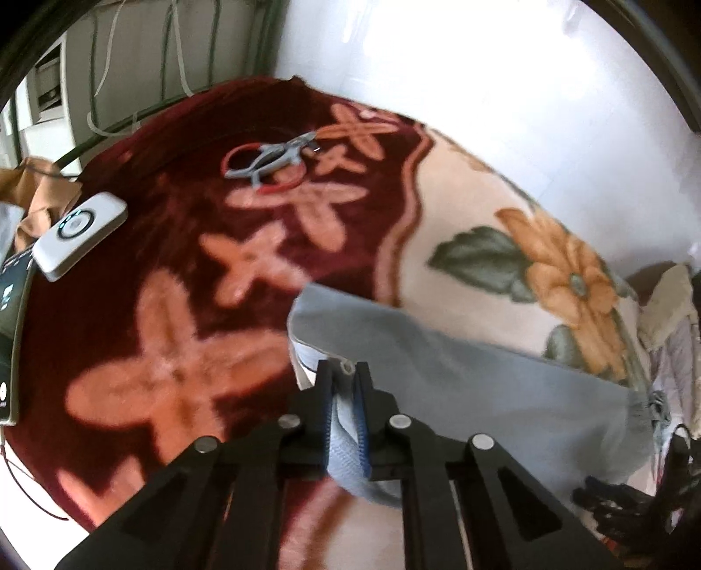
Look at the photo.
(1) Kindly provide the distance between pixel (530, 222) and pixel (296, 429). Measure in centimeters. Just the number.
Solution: 60.2
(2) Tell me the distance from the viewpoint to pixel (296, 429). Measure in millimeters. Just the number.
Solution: 76
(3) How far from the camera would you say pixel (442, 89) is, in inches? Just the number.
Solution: 19.2
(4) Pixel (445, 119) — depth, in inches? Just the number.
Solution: 21.7
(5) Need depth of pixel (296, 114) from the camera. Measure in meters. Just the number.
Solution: 0.408
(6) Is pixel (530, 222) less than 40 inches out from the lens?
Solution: Yes
